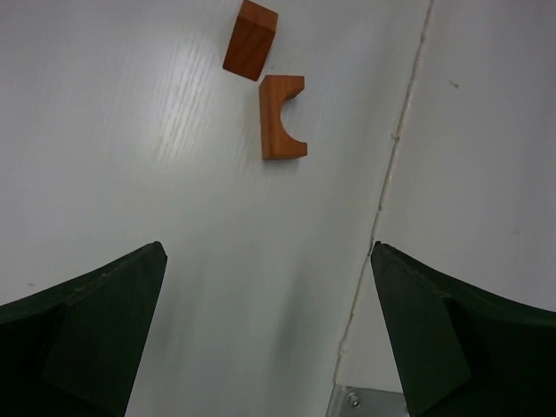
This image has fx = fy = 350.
Based on this photo, what's the distance between the spot at (428, 107) and the spot at (459, 285) (inches)?
Answer:
10.2
Compute the depth of the spot at (94, 169) in camera coordinates. I need it in inches.
Answer:
10.0
Find the distance between the spot at (428, 107) and the camera. I need it in inches.
Answer:
12.1
Which has the lower depth value, the spot at (431, 220) or the spot at (119, 330)?
Answer:
spot at (119, 330)
At what distance from the camera does the spot at (281, 99) appear (inches)?
Answer:
10.0
